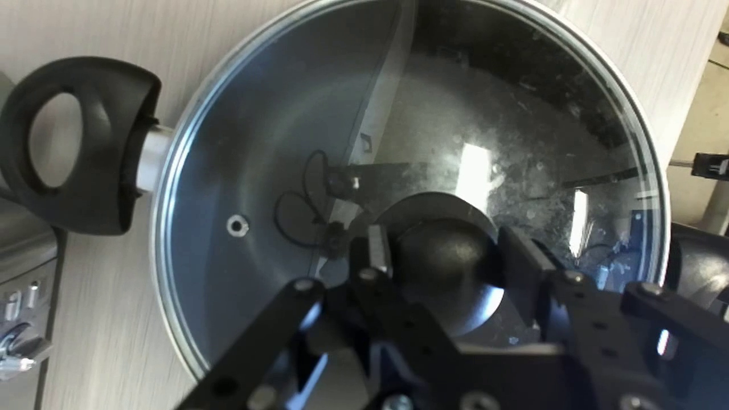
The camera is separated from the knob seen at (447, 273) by 6.1 inches.
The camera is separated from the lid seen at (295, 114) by 7.9 inches.
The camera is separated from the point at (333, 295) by 4.8 inches.
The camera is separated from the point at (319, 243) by 8.2 inches.
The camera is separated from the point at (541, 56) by 7.8 inches.
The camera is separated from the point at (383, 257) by 5.4 inches.
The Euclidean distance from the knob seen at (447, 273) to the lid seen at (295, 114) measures 4.1 inches.
